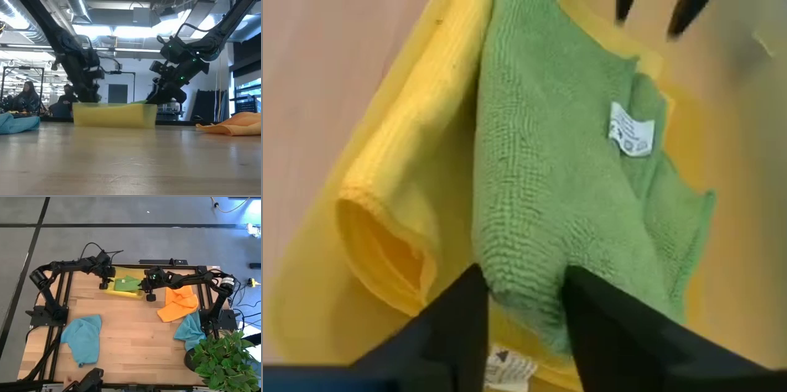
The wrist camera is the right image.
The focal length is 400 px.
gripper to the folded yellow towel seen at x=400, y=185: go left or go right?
The answer is left.
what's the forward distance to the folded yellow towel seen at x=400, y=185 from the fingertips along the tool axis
0.008 m more.
